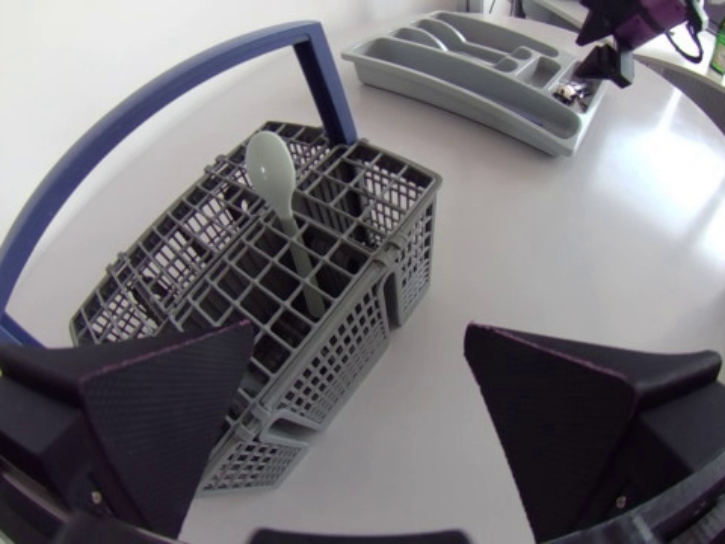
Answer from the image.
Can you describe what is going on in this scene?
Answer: A grey plastic cutlery basket with a blue handle stands on a white table, with a pale spoon resting on its grid. Behind it is a grey compartmented tray, with part of a dark gripper-like device above it. Two dark gripper fingers reach in from the bottom of the view.
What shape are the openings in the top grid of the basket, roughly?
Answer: Roughly square or rectangular
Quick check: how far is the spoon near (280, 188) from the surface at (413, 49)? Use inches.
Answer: 16.5 inches
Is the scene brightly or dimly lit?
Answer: Brightly lit
